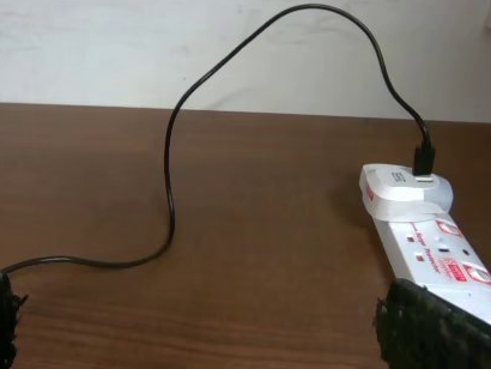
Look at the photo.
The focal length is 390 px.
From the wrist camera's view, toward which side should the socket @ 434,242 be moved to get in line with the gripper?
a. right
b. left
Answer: b
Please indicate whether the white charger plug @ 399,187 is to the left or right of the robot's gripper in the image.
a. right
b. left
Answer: a
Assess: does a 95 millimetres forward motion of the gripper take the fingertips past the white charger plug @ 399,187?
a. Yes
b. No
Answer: b
